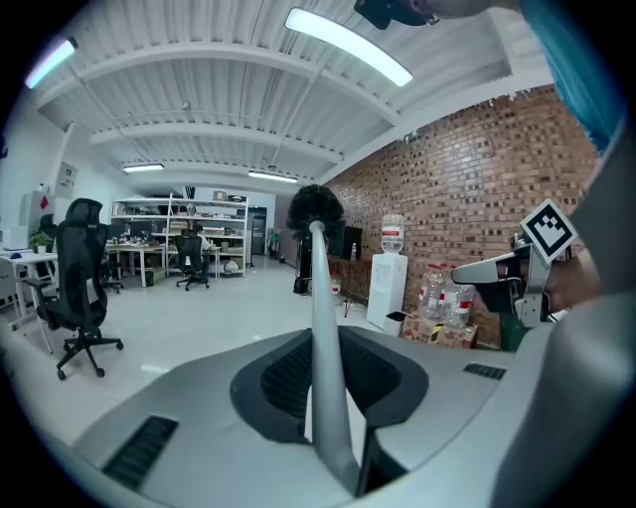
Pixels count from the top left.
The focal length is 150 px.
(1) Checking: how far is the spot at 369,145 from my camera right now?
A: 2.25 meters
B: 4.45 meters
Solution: A: 2.25 meters
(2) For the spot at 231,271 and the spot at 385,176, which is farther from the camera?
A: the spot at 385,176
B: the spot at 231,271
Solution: B: the spot at 231,271
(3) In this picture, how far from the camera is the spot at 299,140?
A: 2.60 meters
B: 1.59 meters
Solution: A: 2.60 meters
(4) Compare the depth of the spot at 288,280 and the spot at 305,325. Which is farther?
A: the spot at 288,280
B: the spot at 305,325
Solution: A: the spot at 288,280
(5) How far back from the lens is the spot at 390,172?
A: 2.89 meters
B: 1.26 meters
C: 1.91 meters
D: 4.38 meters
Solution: C: 1.91 meters
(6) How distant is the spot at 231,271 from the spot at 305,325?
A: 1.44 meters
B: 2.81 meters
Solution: B: 2.81 meters
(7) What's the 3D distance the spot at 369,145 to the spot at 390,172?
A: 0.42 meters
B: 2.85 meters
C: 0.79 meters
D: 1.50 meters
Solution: C: 0.79 meters
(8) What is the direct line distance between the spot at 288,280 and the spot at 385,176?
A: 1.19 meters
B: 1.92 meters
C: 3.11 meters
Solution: C: 3.11 meters
